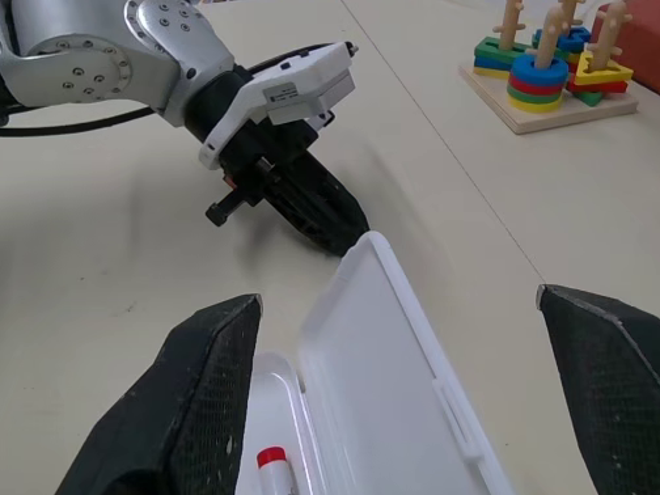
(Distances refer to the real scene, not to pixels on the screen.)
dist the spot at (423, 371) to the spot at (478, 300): 146 mm
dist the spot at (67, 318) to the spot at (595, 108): 451 mm
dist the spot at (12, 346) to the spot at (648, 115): 529 mm
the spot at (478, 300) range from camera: 312 mm
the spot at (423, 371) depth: 179 mm
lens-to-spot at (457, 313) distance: 305 mm
